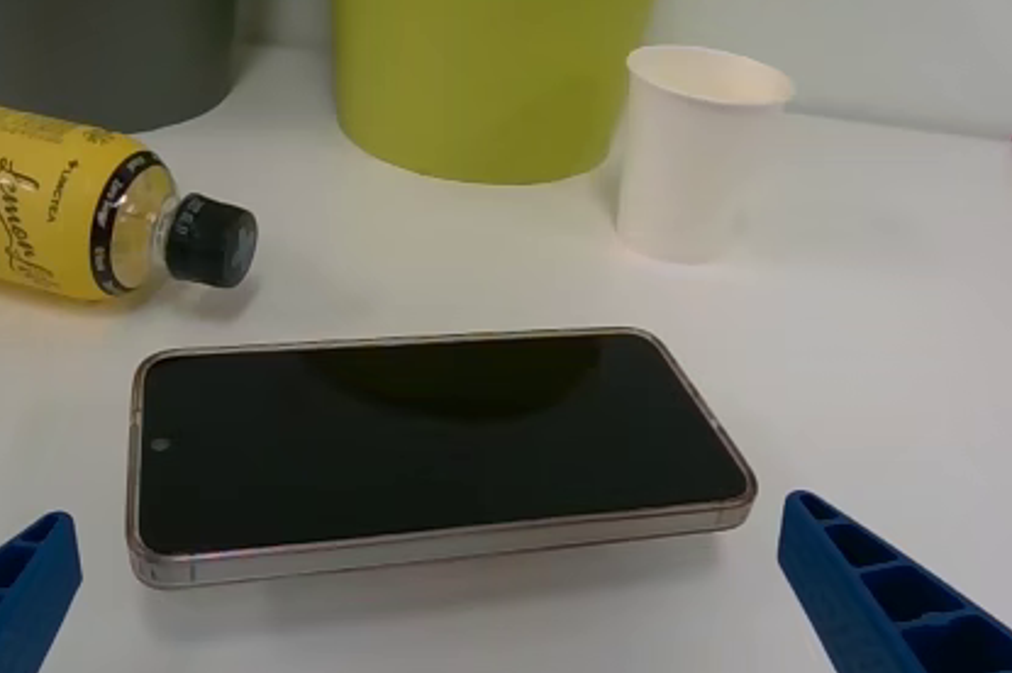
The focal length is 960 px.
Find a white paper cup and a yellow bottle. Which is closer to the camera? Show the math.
White paper cup: at (696, 140), depth ≈ 39.5 cm
Yellow bottle: at (69, 210), depth ≈ 32.7 cm
Depths: 32.7 < 39.5
Closer to the camera: yellow bottle
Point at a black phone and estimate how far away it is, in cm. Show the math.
Pixel: (215, 464)
Edge pixels: (130, 472), (721, 427)
Apparent size = √((721 - 130)² + (472 - 427)²) = 593 px
Actual size ≈ 16.3 cm
Depth = focal length · actual size / apparent size = 960 · 16.3 / 593 = 26.4 cm
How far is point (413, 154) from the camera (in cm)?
48.8
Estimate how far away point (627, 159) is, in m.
0.434
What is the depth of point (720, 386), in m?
0.356
